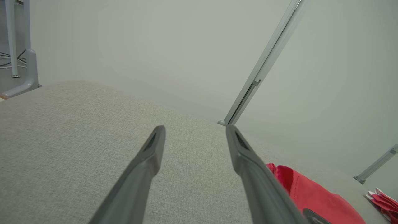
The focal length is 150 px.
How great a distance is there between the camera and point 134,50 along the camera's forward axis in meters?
0.657

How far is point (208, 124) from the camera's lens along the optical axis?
1.404 feet

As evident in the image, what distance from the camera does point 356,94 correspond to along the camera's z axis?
0.729m

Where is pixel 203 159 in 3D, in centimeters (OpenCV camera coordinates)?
(0.8, 7.4, 28.5)

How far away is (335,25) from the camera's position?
59.4 centimetres

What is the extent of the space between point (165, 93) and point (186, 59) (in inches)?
7.69

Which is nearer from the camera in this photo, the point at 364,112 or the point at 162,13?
the point at 162,13

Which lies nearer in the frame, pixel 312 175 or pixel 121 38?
pixel 312 175

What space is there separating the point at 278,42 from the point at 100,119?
0.707m

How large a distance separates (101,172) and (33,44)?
0.869 meters

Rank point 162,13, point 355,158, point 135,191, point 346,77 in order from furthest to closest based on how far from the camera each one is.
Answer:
point 355,158 → point 346,77 → point 162,13 → point 135,191

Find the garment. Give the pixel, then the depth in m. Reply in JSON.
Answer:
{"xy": [308, 193], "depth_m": 0.240}

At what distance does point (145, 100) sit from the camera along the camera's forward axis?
0.428m

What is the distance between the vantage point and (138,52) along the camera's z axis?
2.171 feet

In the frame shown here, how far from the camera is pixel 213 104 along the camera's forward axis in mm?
777

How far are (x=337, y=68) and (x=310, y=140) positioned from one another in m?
0.403

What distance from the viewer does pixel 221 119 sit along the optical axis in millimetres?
817

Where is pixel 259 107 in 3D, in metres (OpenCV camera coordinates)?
(0.306, -0.059, 0.779)
